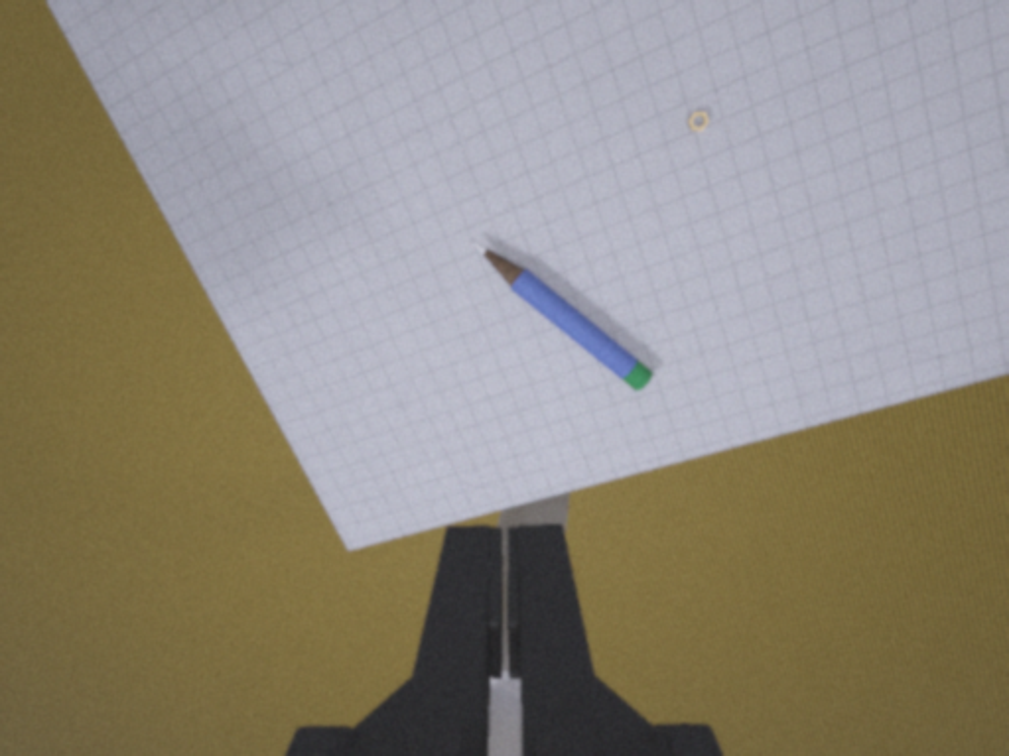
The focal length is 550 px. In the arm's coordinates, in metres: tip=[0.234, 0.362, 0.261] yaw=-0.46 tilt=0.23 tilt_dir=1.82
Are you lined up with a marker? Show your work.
Marker: at (570, 321)
Where the gripper would land: (572, 290)
Gap right in the picture ~ 0.000 m
Gap up in the picture ~ -0.018 m
Picture right, in the arm's axes = (cos(yaw), sin(yaw)) = (cos(-0.46), sin(-0.46)) = (0.896, -0.444)
Picture up, in the arm's axes = (-sin(yaw), cos(yaw)) = (0.444, 0.896)
Move = gap right * picture right + gap up * picture up = 0.000 * (0.896, -0.444) + (-0.018) * (0.444, 0.896) = (-0.008, -0.016) m
Goal = tip + move = (0.234, 0.362) + (-0.008, -0.016) = (0.226, 0.346) m
Distance to move = sqrt((-0.008)**2 + (-0.016)**2) = 0.018 m
Lined up (within 0.02 m)? 0.018 < 0.02, so yes
